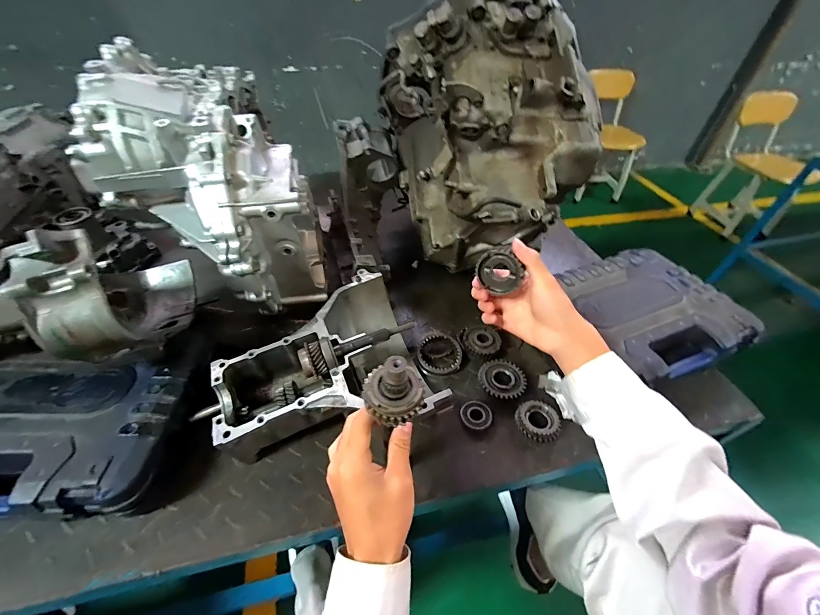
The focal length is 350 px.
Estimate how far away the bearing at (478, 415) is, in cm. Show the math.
Endpoints: (459, 415), (492, 415)
Physical size ≈ 5.3 cm
Apparent size = 492 - 459 = 33 px
Depth = focal length · physical size / apparent size = 350 · 5.3 / 33 = 56.2 cm
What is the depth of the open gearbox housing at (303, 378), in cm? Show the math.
Endpoints: (212, 443), (413, 322)
Physical size ≈ 36.5 cm
Apparent size = √((413 - 212)² + (443 - 322)²) = 235 px
Depth = focal length · physical size / apparent size = 350 · 36.5 / 235 = 54.4 cm
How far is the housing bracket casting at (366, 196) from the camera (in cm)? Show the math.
Endpoints: (361, 117), (374, 272)
Physical size ≈ 32.3 cm
Apparent size = √((374 - 361)² + (272 - 117)²) = 156 px
Depth = focal length · physical size / apparent size = 350 · 32.3 / 156 = 72.5 cm
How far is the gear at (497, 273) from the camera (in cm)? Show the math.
Endpoints: (488, 251), (514, 292)
Physical size ≈ 5.7 cm
Apparent size = √((514 - 488)² + (292 - 251)²) = 49 px
Depth = focal length · physical size / apparent size = 350 · 5.7 / 49 = 40.7 cm
